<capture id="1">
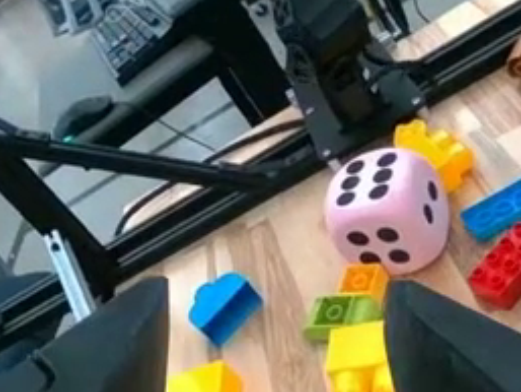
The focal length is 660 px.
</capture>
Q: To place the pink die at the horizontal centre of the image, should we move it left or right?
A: Left
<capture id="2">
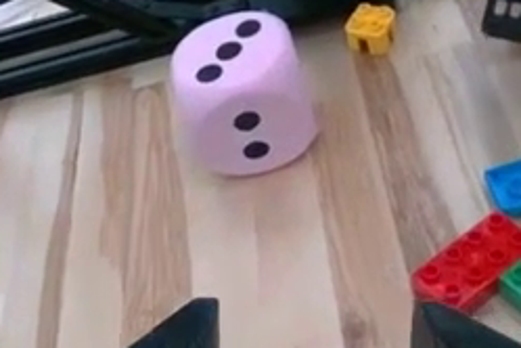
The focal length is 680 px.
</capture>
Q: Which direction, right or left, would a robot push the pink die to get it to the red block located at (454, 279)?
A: Right
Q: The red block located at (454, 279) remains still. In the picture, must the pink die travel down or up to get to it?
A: Down
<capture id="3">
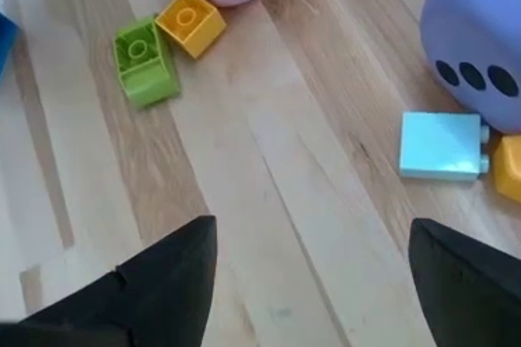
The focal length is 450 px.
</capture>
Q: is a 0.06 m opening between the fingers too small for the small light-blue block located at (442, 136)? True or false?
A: False
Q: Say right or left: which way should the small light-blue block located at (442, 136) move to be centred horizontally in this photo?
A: Left
